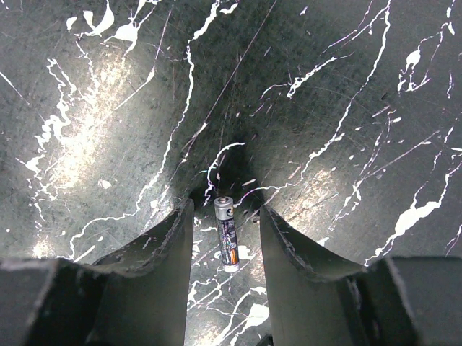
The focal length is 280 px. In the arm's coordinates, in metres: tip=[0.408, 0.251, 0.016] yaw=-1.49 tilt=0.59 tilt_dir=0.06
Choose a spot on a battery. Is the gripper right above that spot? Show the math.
Battery: at (224, 203)
Going straight down, the gripper lands at: (230, 212)
Error right in the picture ≈ -0.003 m
Error up in the picture ≈ 0.007 m
Picture right, in the arm's axes = (cos(yaw), sin(yaw)) = (cos(-1.49), sin(-1.49)) = (0.081, -0.997)
Picture up, in the arm's axes = (-sin(yaw), cos(yaw)) = (0.997, 0.081)
Move = error right × picture right + error up × picture up = -0.003 × (0.081, -0.997) + 0.007 × (0.997, 0.081) = (0.007, 0.004) m
New position = tip + move = (0.408, 0.251) + (0.007, 0.004) = (0.415, 0.255) m
Distance to move = √(0.007² + 0.004²) = 0.008 m
Lined up (within 0.02 m)? 0.008 < 0.02, so yes
